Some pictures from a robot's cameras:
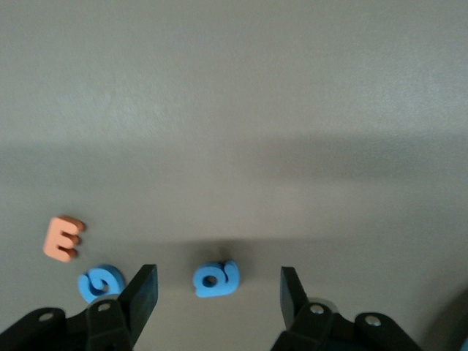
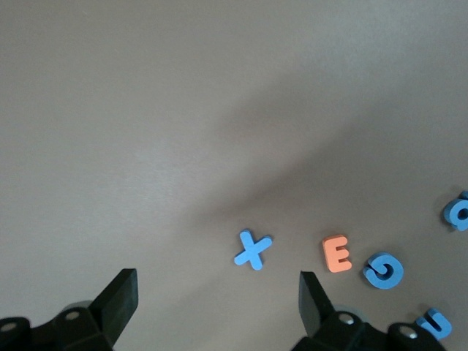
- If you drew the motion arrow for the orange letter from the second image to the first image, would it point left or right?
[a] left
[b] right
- [a]
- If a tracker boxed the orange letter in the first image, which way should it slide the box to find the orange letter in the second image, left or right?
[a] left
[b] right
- [b]
